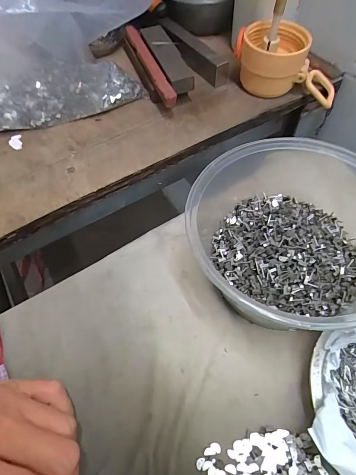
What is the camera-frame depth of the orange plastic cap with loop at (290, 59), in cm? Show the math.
Opposite edges: (241, 85), (332, 85)
Real size across the line of sight ~ 9.2 cm
Size in the image = 332 - 241 = 91 px
Focal length ~ 310 px
Distance = focal length * real size / size in the image = 310 * 9.2 / 91 = 31.3 cm
